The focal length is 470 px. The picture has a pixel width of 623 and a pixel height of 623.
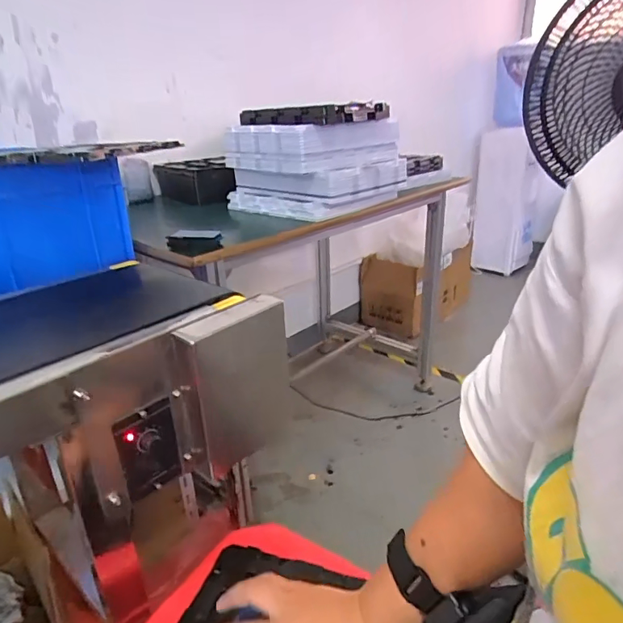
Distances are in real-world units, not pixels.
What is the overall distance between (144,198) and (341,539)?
3.313 ft

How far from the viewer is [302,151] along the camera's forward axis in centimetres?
96.5

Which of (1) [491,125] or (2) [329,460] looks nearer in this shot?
(2) [329,460]

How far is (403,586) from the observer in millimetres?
374

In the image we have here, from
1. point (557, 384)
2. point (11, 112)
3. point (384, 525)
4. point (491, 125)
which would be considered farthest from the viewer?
point (491, 125)

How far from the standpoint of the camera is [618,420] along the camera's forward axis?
0.610 feet

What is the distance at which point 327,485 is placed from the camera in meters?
1.33

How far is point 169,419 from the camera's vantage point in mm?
484

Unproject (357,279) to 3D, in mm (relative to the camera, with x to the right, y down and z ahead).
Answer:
(207, -145, 2148)

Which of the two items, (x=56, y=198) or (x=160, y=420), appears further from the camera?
(x=56, y=198)

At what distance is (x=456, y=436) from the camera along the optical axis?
4.888 feet

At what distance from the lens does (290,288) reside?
1845 millimetres

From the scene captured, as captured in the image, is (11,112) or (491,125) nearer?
(11,112)

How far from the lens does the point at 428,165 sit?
135.0cm

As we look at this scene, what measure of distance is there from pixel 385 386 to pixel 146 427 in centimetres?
143.1

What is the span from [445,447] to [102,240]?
1.15 metres

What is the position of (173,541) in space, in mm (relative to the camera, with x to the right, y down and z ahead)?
(-340, 567, 1168)

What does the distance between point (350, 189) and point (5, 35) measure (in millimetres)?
711

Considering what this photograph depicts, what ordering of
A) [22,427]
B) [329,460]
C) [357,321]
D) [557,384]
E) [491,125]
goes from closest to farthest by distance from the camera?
[557,384], [22,427], [329,460], [357,321], [491,125]

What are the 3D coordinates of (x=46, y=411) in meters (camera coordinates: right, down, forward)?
(-0.216, 0.082, 0.385)

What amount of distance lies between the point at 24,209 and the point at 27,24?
1.650ft

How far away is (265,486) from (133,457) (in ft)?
2.99

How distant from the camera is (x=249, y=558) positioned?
0.53m
